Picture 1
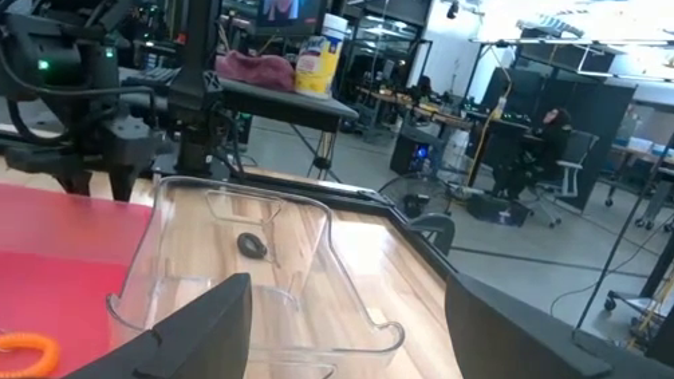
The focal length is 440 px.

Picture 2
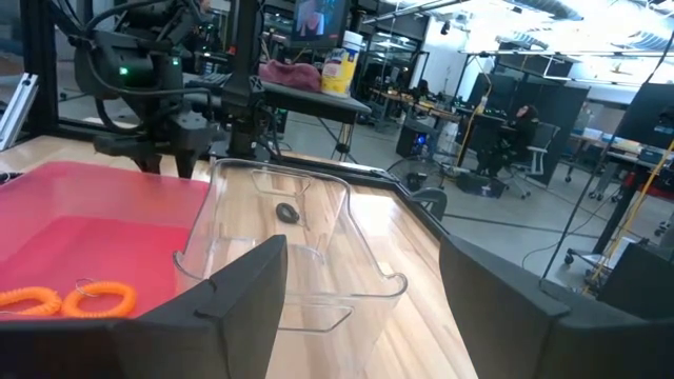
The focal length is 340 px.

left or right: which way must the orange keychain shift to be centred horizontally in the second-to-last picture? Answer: right
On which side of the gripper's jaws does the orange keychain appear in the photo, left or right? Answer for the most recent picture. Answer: left
